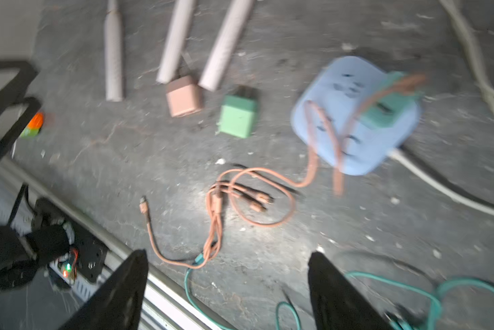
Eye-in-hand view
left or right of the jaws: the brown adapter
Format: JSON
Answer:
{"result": "left"}
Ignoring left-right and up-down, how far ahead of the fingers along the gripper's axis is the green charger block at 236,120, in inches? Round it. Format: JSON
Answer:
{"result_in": 8}
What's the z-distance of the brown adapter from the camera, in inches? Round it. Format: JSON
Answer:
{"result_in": 12}
